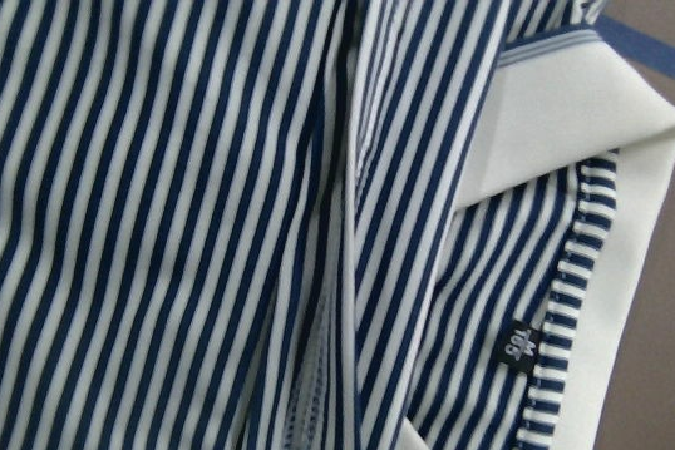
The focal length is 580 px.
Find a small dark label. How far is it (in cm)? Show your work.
Location: (518, 341)
Edge pixels: (511, 365), (525, 324)
Size in the image = √((525 - 511)² + (365 - 324)²) = 43 px
Actual size ≈ 1.4 cm
Depth = focal length · actual size / size in the image = 580 · 1.4 / 43 = 18.9 cm
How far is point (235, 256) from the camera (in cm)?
16.0
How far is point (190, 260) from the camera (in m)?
0.159
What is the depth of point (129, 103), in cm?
15.3
